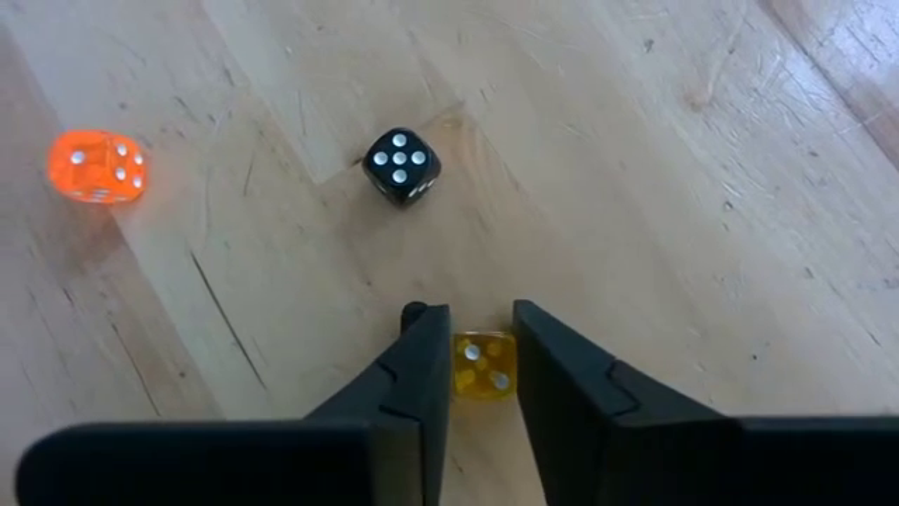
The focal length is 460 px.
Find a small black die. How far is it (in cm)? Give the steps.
Pixel: (403, 166)
Edge pixels: (376, 140), (426, 190)
Apparent span = √((426 - 376)² + (190 - 140)²) = 71 px
Physical span ≈ 1.6 cm
Depth = focal length × physical span / apparent span = 460 × 1.6 / 71 = 10.4 cm
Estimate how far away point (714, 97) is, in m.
0.12
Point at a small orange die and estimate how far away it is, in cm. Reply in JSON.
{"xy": [96, 166], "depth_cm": 10.3}
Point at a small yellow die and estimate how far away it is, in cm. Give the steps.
Pixel: (483, 361)
Edge pixels: (485, 332), (485, 399)
Apparent span = 399 - 332 = 67 px
Physical span ≈ 1.5 cm
Depth = focal length × physical span / apparent span = 460 × 1.5 / 67 = 10.3 cm
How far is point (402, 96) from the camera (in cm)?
12.0
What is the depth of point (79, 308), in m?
0.11
